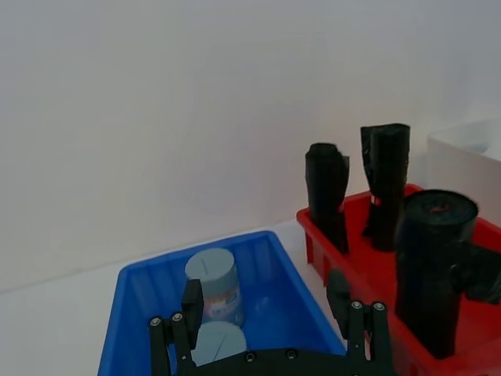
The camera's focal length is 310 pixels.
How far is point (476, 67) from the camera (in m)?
0.496
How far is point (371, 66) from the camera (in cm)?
44.8
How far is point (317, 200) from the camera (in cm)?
34.9
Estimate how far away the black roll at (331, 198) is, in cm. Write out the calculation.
Physical size ≈ 3.9 cm
Endpoints: (308, 198), (344, 198)
Apparent size = 344 - 308 = 36 px
Depth = focal length × physical size / apparent size = 310 × 3.9 / 36 = 33.6 cm
